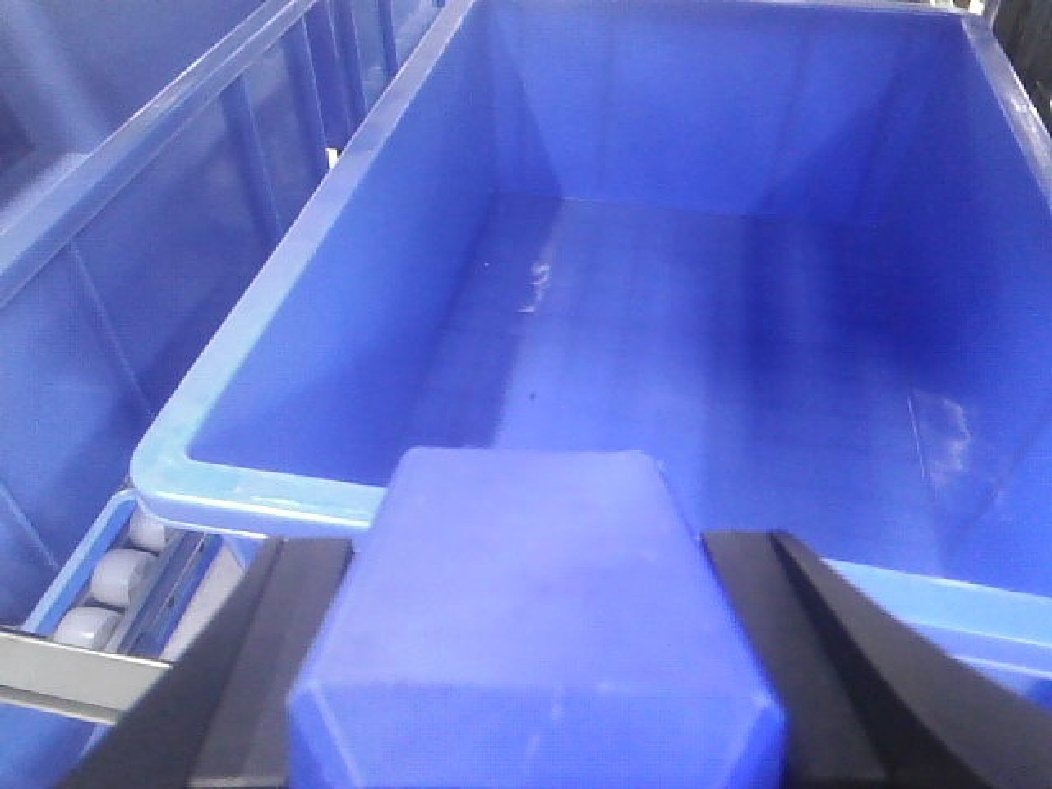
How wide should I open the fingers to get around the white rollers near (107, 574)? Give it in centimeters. Approx. 3 cm
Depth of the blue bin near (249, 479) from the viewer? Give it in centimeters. Approx. 27 cm
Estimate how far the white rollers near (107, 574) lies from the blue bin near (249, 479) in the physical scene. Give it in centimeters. Approx. 23 cm
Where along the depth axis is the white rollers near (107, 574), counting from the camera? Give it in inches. Approx. 17 in
